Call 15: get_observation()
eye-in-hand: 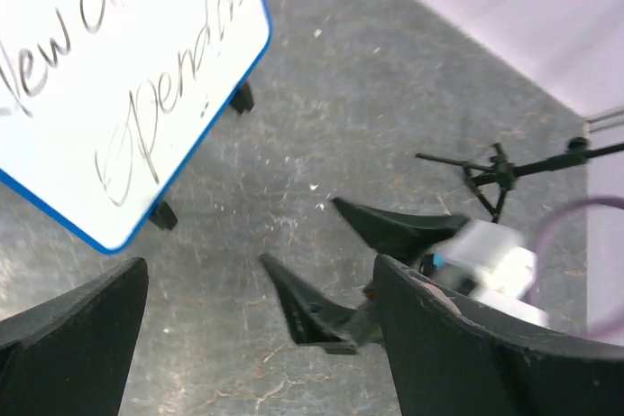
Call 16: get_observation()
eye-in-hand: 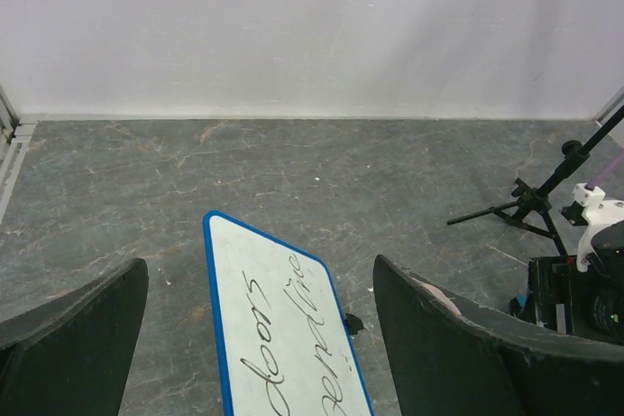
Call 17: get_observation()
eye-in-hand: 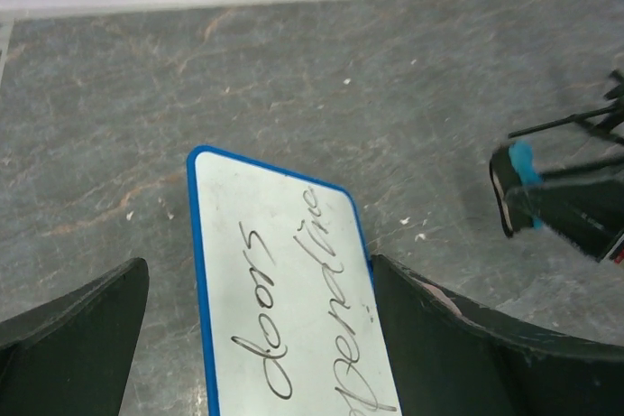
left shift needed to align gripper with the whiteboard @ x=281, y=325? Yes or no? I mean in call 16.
no
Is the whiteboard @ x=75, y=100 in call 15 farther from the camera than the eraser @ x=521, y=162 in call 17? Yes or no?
no
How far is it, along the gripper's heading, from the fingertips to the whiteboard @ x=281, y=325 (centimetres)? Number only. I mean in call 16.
7.5
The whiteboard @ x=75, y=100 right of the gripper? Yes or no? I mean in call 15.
no
